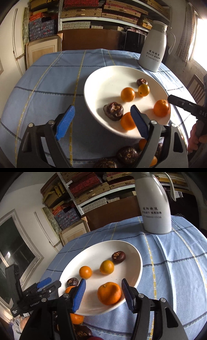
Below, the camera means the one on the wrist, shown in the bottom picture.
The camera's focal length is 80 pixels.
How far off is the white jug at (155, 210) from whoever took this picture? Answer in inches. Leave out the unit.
7.9
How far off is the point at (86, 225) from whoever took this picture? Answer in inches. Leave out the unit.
43.3
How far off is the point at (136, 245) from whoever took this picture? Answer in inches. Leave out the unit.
10.4
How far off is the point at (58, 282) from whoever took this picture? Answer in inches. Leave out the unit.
6.5
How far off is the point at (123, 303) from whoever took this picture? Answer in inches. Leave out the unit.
5.8
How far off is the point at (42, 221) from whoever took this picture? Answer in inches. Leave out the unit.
38.4
